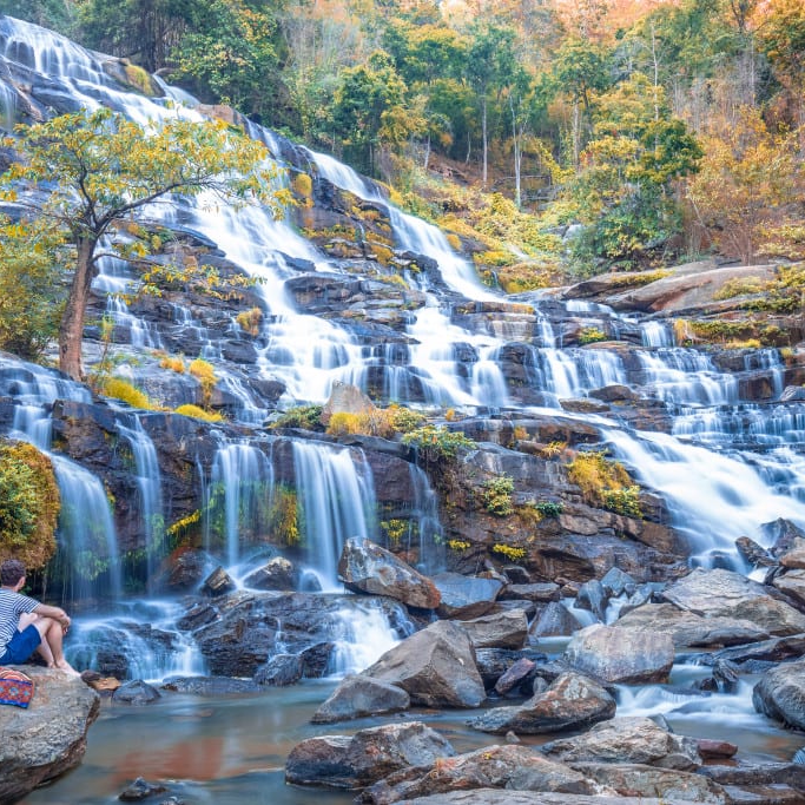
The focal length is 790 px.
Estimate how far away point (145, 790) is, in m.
5.719
